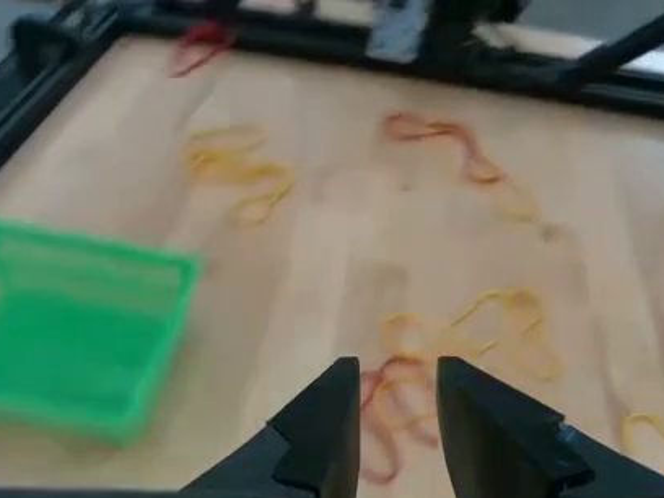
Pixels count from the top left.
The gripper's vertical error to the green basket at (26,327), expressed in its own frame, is 7.9 cm down.
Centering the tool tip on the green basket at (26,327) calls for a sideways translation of 22.2 cm to the left.
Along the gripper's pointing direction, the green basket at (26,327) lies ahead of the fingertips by 21.7 cm.
